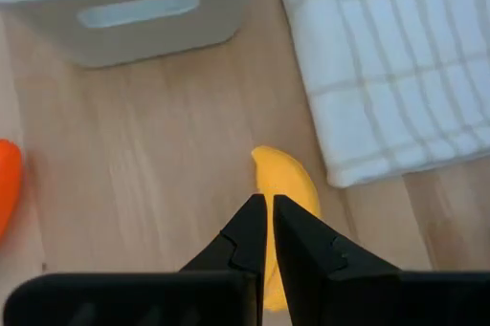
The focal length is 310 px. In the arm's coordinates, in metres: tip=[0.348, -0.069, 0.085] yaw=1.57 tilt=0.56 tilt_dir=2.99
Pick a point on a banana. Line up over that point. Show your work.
Banana: at (288, 184)
Where the gripper would land: (247, 215)
Offset right in the picture ≈ 0.021 m
Offset up in the picture ≈ 0.017 m
Picture right, in the arm's axes = (cos(yaw), sin(yaw)) = (cos(1.57), sin(1.57)) = (0.001, 1.000)
Picture up, in the arm's axes = (-sin(yaw), cos(yaw)) = (-1.000, 0.001)
Move = offset right × picture right + offset up × picture up = 0.021 × (0.001, 1.000) + 0.017 × (-1.000, 0.001) = (-0.017, 0.021) m
New position = tip + move = (0.348, -0.069) + (-0.017, 0.021) = (0.331, -0.048) m
Distance to move = √((-0.017)² + 0.021²) = 0.027 m
Lined up to begin with (within 0.02 m)? 0.027 ≥ 0.02, so no
